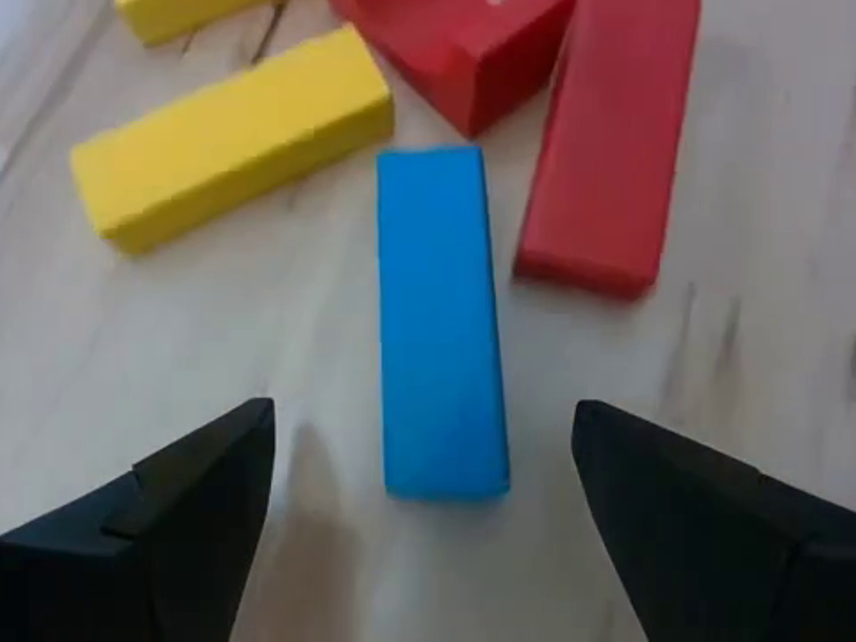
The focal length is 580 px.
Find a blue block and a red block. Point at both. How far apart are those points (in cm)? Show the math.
Blue block: pixel (444, 409), depth ≈ 11.3 cm
Red block: pixel (591, 246), depth ≈ 12.1 cm
Difference across the image ≈ 4.6 cm
Depth difference = 12.1 − 11.3 = 0.8 cm
Straight-line distance = √(difference across the image² + depth difference²) = √(4.6² + 0.8²) = 4.7 cm
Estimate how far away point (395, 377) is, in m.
0.12
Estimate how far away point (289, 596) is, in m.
0.12
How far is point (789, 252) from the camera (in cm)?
13.2
